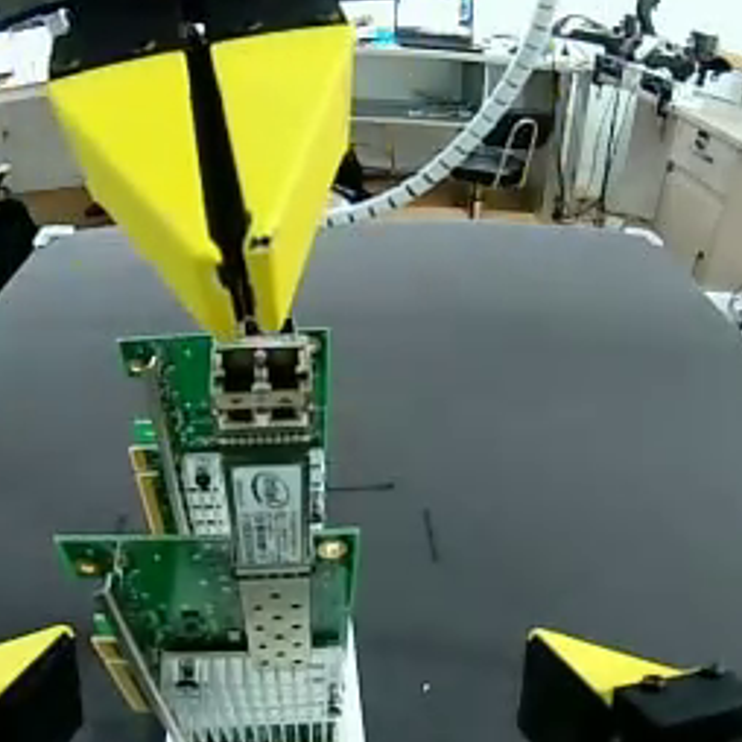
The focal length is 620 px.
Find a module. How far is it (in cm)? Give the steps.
Pixel: (220, 606)
Edge pixels: (56, 543), (357, 543)
Apparent span = 357 - 56 = 301 px
Real span: about 6.6 cm
Distance from the camera = focal length * real span / apparent span = 620 * 6.6 / 301 = 13.6 cm
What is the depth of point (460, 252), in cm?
56.0
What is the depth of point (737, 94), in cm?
195.6
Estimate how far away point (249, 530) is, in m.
0.12
